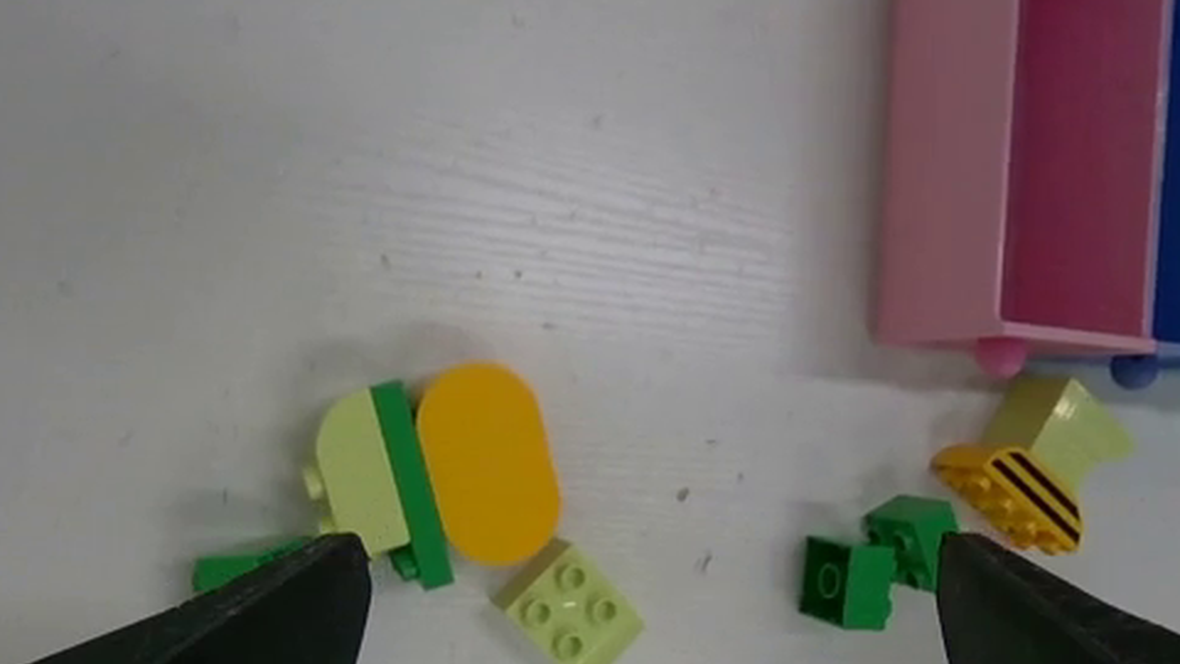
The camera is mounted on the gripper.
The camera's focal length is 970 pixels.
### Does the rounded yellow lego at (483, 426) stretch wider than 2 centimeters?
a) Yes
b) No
a)

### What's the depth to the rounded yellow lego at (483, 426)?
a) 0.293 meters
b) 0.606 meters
a)

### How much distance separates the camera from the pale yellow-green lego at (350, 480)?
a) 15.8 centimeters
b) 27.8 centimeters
b)

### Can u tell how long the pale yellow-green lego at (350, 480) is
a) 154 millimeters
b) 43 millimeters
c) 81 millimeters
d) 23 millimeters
b)

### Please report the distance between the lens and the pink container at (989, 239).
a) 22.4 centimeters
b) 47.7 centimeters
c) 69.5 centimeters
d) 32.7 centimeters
d)

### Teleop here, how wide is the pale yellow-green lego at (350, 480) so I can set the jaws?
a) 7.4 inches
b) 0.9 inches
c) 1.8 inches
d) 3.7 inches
b)

